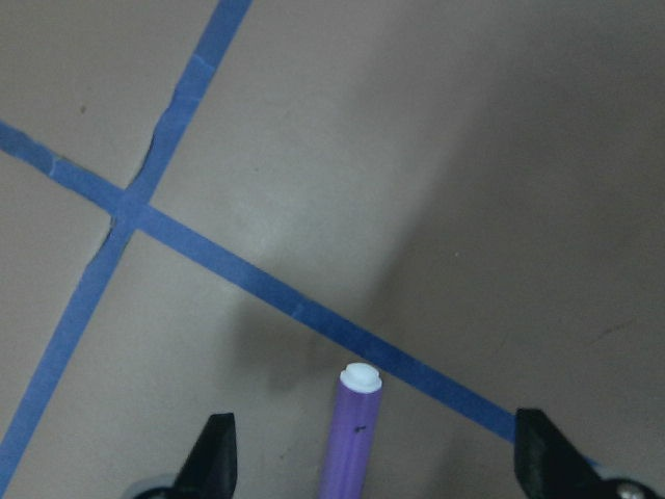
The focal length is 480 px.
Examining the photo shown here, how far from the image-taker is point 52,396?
0.191m

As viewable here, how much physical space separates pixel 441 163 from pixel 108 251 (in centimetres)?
12.6

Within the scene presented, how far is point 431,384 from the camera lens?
180 millimetres

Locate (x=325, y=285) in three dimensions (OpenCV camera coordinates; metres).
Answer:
(-0.004, 0.013, 0.176)

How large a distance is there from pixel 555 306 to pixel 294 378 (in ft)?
0.326

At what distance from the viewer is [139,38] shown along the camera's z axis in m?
0.166

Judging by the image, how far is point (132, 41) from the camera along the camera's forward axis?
166 mm

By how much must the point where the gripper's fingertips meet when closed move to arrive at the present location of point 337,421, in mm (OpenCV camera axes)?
(-12, 4, 14)

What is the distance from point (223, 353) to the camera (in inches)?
7.22

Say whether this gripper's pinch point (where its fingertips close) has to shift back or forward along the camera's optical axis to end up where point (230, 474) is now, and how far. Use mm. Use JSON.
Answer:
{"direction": "back", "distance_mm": 21}

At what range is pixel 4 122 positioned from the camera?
174mm

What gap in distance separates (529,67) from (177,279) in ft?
0.473

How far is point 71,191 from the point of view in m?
0.177

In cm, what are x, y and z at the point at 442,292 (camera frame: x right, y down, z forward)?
(3.8, 1.6, 17.4)

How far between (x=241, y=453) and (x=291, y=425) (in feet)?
0.078

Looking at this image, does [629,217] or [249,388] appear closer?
[629,217]

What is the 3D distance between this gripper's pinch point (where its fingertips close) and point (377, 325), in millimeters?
35

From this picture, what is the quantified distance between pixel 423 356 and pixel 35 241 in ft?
0.497

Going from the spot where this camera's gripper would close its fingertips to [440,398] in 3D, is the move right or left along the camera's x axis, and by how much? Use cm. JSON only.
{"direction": "right", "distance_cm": 2.7}

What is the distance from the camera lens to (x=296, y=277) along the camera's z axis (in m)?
0.176

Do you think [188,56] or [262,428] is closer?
[188,56]

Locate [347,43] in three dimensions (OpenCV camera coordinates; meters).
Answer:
(0.004, -0.069, 0.162)

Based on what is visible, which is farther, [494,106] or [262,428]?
[262,428]

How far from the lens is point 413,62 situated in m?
0.161

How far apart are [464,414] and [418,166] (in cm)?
9.4
